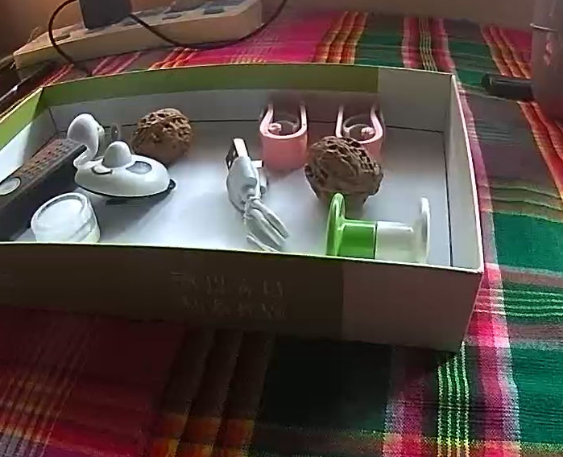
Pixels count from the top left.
<question>How far does the spot at pixel (382, 381) lie from the point of view of this shot, in centimetres? Leave out the unit.</question>
<answer>13.7</answer>
<question>For this photo, is the spot at pixel (351, 49) or the spot at pixel (394, 353) closer to the camera?</question>
<answer>spot at pixel (394, 353)</answer>
<question>Can you see whether the spot at pixel (461, 165) or the spot at pixel (20, 53) is farther from the camera?</question>
<answer>spot at pixel (20, 53)</answer>
<question>For the log: distance between the spot at pixel (20, 53) and the spot at pixel (313, 432), in centimetres? Leave out the unit.</question>
<answer>50.1</answer>
